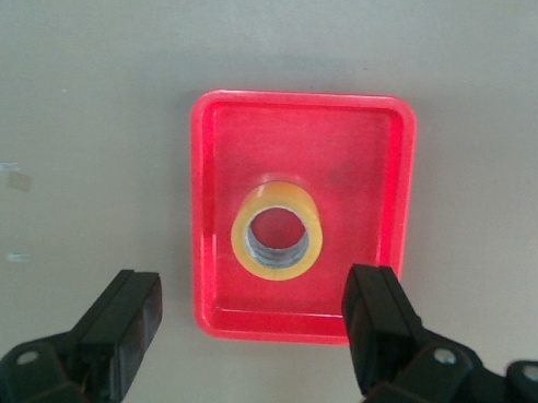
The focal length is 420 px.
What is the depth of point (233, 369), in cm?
61.1
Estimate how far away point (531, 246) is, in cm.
55.1
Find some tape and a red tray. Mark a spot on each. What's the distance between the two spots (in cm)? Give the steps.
Tape: at (271, 263), depth ≈ 52.8 cm
Red tray: at (343, 146), depth ≈ 53.2 cm
Gap across the image ≈ 17.2 cm
Depth gap = 53.2 - 52.8 = 0.4 cm
Distance = √(gap across the image² + depth gap²) = √(17.2² + 0.4²) = 17.2 cm
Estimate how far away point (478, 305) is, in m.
0.573
